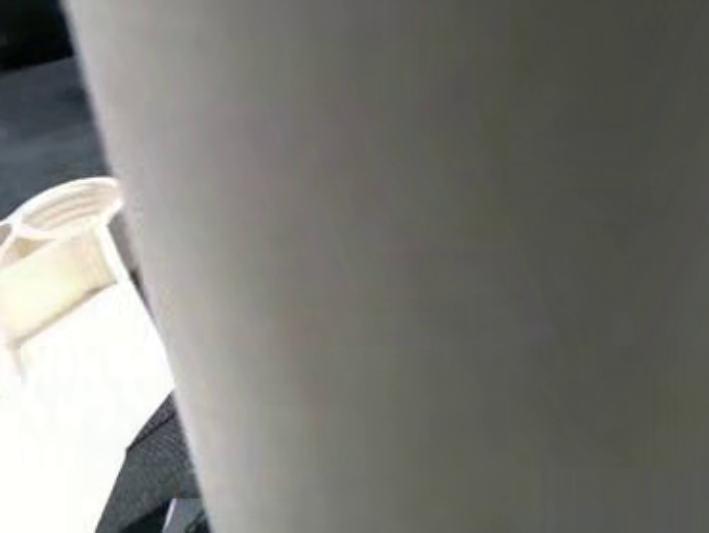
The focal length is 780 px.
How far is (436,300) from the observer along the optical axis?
0.051 m

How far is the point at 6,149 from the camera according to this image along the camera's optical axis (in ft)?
1.718

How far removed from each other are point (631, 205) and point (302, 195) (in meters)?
0.021

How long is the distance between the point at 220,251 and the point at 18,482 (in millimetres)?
240

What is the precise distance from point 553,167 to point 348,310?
16 millimetres

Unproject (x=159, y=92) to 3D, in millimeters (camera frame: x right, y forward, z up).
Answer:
(-13, 51, 12)

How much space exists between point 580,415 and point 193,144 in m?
0.032

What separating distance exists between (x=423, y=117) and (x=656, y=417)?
27 mm

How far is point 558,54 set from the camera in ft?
0.145

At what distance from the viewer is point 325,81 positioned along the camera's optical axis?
0.153 ft

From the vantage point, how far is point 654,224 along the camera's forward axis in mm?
48

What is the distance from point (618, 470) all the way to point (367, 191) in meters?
0.028

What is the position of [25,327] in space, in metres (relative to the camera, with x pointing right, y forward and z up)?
(-0.132, 0.320, -0.024)

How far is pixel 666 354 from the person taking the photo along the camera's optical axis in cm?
5.1

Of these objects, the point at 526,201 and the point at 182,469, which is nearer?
the point at 526,201

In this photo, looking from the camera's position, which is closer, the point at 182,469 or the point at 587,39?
the point at 587,39

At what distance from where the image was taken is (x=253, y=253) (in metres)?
0.053

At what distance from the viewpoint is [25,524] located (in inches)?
9.72

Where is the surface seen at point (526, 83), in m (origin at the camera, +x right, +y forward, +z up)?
(0.010, 0.045, 0.011)

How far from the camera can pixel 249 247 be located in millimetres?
53
